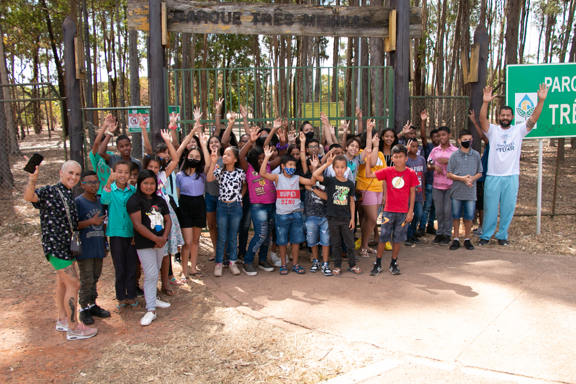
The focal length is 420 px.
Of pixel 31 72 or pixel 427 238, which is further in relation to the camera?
pixel 31 72

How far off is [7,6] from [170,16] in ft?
54.7

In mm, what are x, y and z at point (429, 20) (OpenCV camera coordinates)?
(9922, -11995, 29406)

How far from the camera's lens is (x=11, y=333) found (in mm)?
3910

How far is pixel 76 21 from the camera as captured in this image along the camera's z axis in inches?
640

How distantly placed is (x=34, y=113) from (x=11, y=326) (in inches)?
943

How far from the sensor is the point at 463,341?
11.3 feet

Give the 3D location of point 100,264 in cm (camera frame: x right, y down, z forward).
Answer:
(-186, 72, 418)

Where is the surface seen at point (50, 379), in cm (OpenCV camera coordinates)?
(-177, 140, 313)

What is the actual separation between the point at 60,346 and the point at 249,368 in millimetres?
1728

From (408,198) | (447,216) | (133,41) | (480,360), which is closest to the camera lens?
(480,360)

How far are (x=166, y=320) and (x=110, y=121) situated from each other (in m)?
2.65

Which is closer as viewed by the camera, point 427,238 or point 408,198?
point 408,198

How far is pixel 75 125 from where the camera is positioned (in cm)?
639

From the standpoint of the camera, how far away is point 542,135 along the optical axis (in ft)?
22.3

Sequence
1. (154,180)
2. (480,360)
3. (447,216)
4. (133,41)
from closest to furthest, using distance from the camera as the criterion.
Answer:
(480,360)
(154,180)
(447,216)
(133,41)

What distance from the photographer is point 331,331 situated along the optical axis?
12.1 ft

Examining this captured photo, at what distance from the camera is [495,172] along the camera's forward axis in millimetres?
6250

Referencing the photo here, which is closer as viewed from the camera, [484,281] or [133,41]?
[484,281]

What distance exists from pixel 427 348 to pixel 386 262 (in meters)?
2.24

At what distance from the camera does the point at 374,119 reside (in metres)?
6.54

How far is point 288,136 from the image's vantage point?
6.37m

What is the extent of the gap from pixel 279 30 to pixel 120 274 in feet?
14.2
